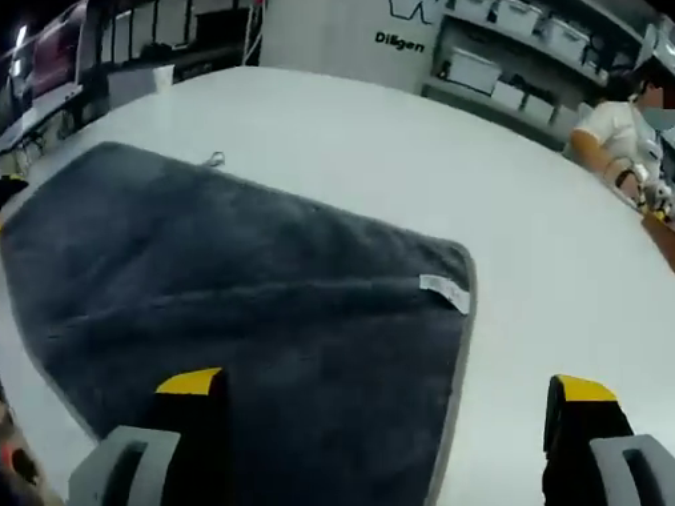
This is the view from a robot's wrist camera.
**Which of the spot at pixel (582, 306) and the spot at pixel (586, 258) is at the front, depth-wise? Return JSON.**
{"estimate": "spot at pixel (582, 306)"}

**In terms of distance to the camera, which is greater: the spot at pixel (554, 89) or the spot at pixel (340, 434)? Return JSON.**
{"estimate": "spot at pixel (554, 89)"}

**Nearer to camera: the spot at pixel (393, 37), or the spot at pixel (413, 135)? Return JSON.**
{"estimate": "spot at pixel (413, 135)"}

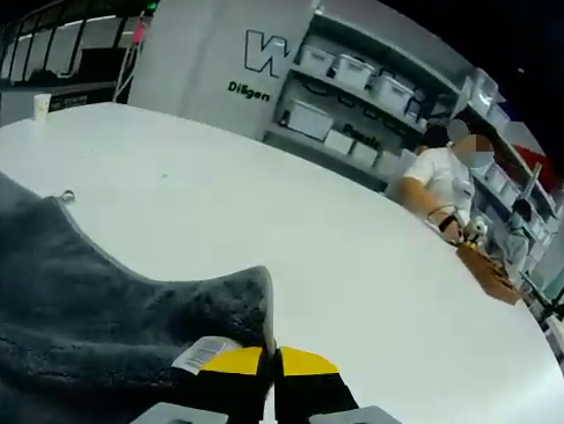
**Which of the spot at pixel (209, 66) and the spot at pixel (374, 102) is at the front, depth-wise? Return JSON.**
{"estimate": "spot at pixel (374, 102)"}

**Nearer to camera: the spot at pixel (122, 155), or the spot at pixel (221, 112)? Return JSON.**
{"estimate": "spot at pixel (122, 155)"}

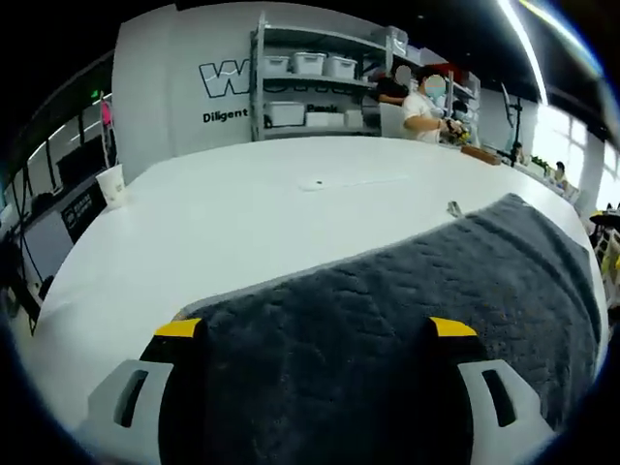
**Which of the spot at pixel (185, 156) and the spot at pixel (286, 134) is at the front, depth-wise? Return JSON.**
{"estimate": "spot at pixel (185, 156)"}

**Nearer to camera: the spot at pixel (249, 186), or the spot at pixel (409, 201)? Return JSON.**
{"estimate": "spot at pixel (409, 201)"}

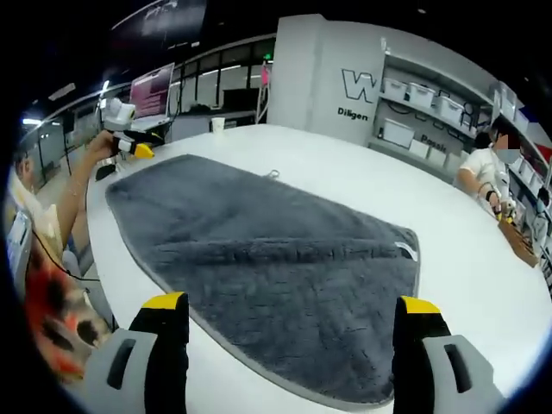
**Which of the spot at pixel (185, 95) and the spot at pixel (197, 116) is at the front, depth-wise? Return JSON.**
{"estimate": "spot at pixel (197, 116)"}

**Nearer to camera: the spot at pixel (360, 316), or the spot at pixel (247, 183)? Return JSON.**
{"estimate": "spot at pixel (360, 316)"}

